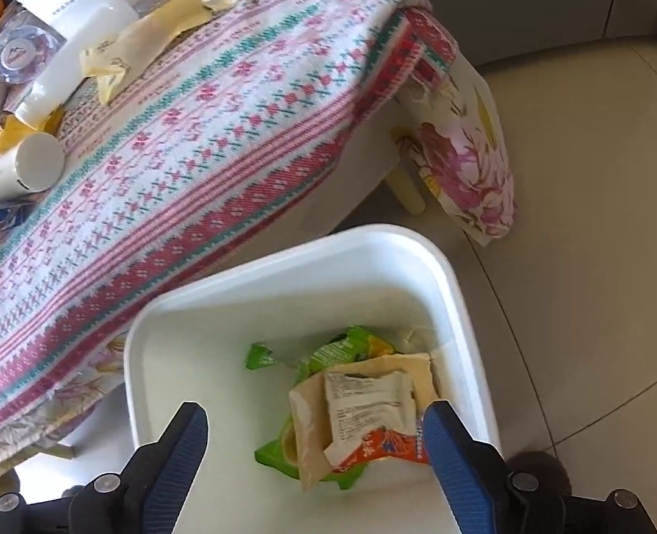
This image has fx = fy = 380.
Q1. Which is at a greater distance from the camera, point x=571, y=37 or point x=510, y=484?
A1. point x=571, y=37

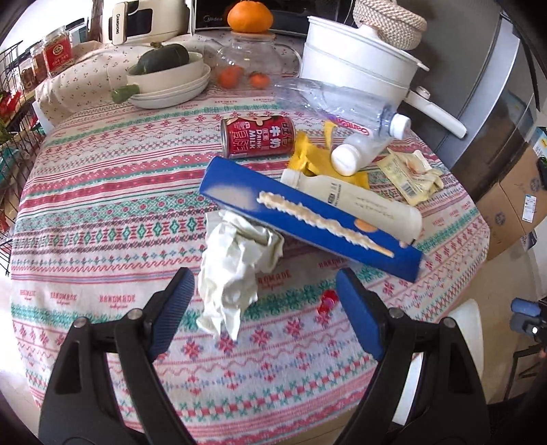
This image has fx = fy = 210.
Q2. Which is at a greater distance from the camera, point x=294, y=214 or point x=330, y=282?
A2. point x=330, y=282

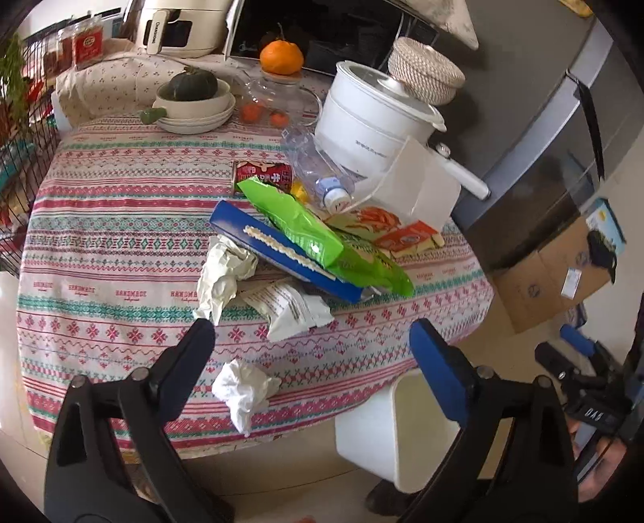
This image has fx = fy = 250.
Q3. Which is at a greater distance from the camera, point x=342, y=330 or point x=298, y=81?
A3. point x=298, y=81

